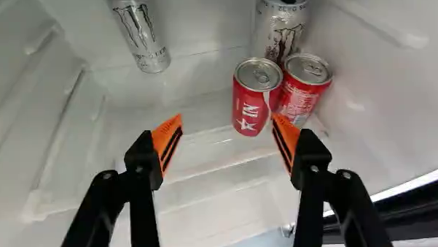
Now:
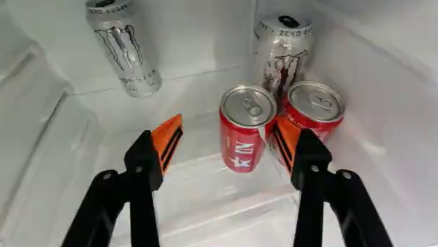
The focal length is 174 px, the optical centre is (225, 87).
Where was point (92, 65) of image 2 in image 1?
[107, 43]
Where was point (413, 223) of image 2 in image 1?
[387, 165]
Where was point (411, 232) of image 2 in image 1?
[385, 173]
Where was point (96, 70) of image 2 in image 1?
[111, 48]
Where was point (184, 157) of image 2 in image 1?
[191, 130]
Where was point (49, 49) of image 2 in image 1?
[69, 28]
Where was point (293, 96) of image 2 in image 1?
[289, 66]
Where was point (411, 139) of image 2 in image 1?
[384, 94]
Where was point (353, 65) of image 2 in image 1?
[341, 36]
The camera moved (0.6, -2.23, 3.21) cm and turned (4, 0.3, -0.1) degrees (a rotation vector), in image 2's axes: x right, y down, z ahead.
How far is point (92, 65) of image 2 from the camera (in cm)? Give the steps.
Match in image 1: (107, 43)
Lens distortion: small
Corrected for the turn = (107, 43) rotated by (-4, -0.3, 0.1) degrees = (108, 55)
Disparity in x = 108 - 92 = 16 px
Pixels from centre = 108 - 225 = -117 px
Depth = (focal length * move right - pixels from centre * move ahead) / disparity = (174 * 0.6 - (-117) * 3.21) / 16 = (104.4 - (-375.57)) / 16 = 479.97 / 16 = 30.0 cm
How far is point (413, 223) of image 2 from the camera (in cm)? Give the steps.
Match in image 1: (387, 165)
Lens distortion: too large to triangulate
Depth by eye: about 14.2 cm
